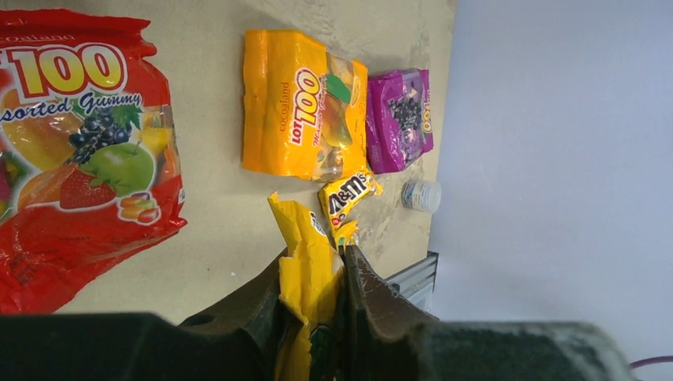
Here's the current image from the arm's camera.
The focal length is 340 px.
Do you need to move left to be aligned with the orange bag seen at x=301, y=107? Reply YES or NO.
YES
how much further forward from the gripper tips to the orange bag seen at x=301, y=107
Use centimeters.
It's 18.4 centimeters.
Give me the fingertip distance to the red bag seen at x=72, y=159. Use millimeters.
140 millimeters in a straight line.
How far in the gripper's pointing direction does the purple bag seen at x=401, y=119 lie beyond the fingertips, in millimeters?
Estimated 339 millimeters.
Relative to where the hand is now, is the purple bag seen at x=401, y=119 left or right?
I'd say right.
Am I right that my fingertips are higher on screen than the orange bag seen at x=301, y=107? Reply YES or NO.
NO.
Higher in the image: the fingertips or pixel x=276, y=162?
Pixel x=276, y=162 is higher in the image.
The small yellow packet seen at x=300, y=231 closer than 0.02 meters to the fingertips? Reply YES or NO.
NO
